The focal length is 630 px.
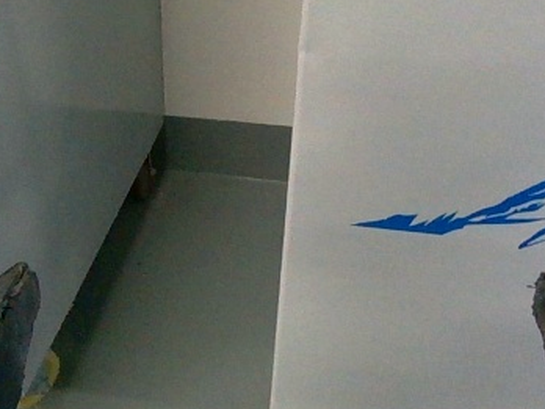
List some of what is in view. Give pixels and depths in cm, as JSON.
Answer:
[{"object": "tall grey upright cabinet", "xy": [27, 11], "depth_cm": 46.5}]

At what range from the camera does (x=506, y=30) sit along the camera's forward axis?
0.746 feet

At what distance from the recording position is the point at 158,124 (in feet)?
3.061

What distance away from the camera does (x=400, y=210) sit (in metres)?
0.280

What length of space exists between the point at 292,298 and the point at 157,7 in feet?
2.020

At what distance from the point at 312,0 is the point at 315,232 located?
110 mm

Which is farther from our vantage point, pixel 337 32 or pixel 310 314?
pixel 310 314

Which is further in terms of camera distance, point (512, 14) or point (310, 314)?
point (310, 314)

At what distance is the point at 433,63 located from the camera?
236 millimetres

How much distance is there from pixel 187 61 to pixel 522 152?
0.704m

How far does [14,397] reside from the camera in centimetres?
9.2

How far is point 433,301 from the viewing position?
31.1cm

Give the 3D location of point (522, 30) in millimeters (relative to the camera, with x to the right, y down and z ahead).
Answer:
(90, -63, 227)

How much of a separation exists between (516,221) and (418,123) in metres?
0.067

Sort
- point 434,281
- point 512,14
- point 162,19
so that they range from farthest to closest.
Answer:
point 162,19 → point 434,281 → point 512,14

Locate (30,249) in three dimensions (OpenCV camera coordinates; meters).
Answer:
(-0.218, 0.041, 0.552)

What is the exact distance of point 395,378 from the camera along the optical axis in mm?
346

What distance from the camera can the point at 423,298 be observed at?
0.310 metres
